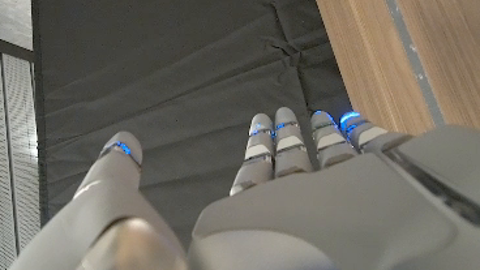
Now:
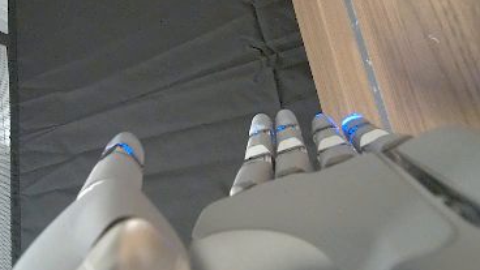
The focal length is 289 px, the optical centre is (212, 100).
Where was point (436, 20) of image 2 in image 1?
out of view
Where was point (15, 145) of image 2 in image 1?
[42, 156]
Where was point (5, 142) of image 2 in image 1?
[32, 153]
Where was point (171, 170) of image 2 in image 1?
[196, 174]
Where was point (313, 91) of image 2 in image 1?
[341, 88]
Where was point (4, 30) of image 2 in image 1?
[28, 46]
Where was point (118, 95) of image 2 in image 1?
[140, 102]
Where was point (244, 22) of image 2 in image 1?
[265, 23]
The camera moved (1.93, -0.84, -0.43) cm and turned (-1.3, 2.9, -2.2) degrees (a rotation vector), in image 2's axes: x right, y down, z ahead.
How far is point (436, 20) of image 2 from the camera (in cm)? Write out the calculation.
Same point in image 1: out of view, so can't triangulate
Depth: about 15.4 cm
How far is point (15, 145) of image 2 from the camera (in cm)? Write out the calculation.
Same point in image 1: (42, 156)
Lens distortion: small
Corrected for the turn = (42, 156) rotated by (1.3, -2.9, 2.2) degrees = (20, 144)
Disparity in x = 20 - 15 = 5 px, too small to triangulate
Depth: about 83.9 cm
